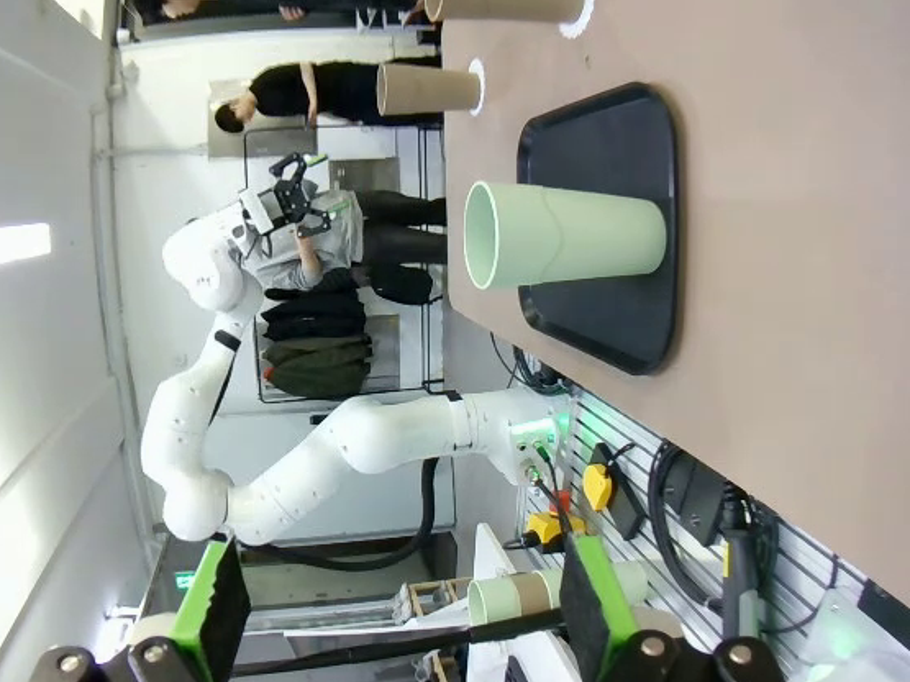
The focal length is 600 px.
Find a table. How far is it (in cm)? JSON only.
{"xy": [812, 220], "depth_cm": 29.5}
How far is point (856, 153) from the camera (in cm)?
24.7
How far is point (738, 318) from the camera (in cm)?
38.1
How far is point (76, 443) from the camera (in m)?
3.595
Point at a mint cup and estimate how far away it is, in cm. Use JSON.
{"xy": [566, 238], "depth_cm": 43.5}
